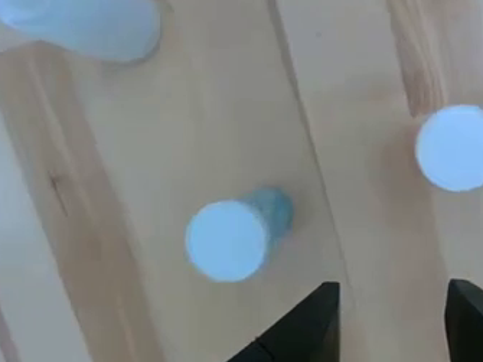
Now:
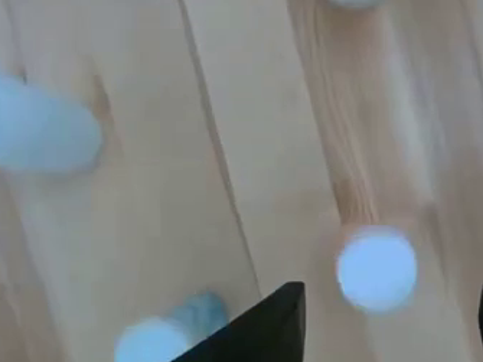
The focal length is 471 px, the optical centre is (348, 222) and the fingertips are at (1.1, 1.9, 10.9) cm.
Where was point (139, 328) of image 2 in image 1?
[207, 212]
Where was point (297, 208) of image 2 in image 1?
[365, 96]
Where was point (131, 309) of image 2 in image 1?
[195, 197]
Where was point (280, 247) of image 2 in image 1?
[345, 138]
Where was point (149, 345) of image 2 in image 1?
[222, 222]
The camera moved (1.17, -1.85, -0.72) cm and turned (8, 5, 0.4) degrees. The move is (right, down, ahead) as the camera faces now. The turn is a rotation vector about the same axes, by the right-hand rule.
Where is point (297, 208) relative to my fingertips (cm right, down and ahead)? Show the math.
Match in image 1: (365, 96)
Lens distortion: small
Without the rotation = (365, 96) rotated by (-8, -5, -0.4) degrees = (323, 164)
Disparity in y = 164 − 208 = -44 px
Pixels from centre = 164 − 222 = -58 px
Depth = (focal length × move down − pixels from centre × move ahead) / disparity = (471 × (-1.85) − (-58) × (-0.72)) / (-44) = (-871.35 − 41.76) / (-44) = -913.11 / (-44) = 20.8 cm
Right of the camera = (x − centre x) × depth / focal length = (297 − 348) × 20.8 / 471 = -2.3 cm
Down from the camera = (y − centre y) × depth / focal length = (208 − 222) × 20.8 / 471 = -0.6 cm
Offset = (right, down, depth) − fingertips = (-2.3, -0.6, 20.8) − (1.1, 1.9, 10.9) = (-3.4, -2.5, 9.9) cm
If I closed now, would that point be between the fingertips? no
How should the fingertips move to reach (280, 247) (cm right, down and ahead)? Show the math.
Match in image 1: (345, 138)
Lens distortion: small
Without the rotation = (345, 138) rotated by (-8, -5, -0.4) degrees = (304, 205)
Disparity in y = 205 − 247 = -42 px
Pixels from centre = 205 − 222 = -17 px
Depth = (focal length × move down − pixels from centre × move ahead) / disparity = (471 × (-1.85) − (-17) × (-0.72)) / (-42) = (-871.35 − 12.24) / (-42) = -883.59 / (-42) = 21.0 cm
Right of the camera = (x − centre x) × depth / focal length = (280 − 348) × 21.0 / 471 = -3.0 cm
Down from the camera = (y − centre y) × depth / focal length = (247 − 222) × 21.0 / 471 = 1.1 cm
Offset = (right, down, depth) − fingertips = (-3.0, 1.1, 21.0) − (1.1, 1.9, 10.9) = (-4.1, -0.8, 10.1) cm
If I closed now, would that point be between the fingertips? no
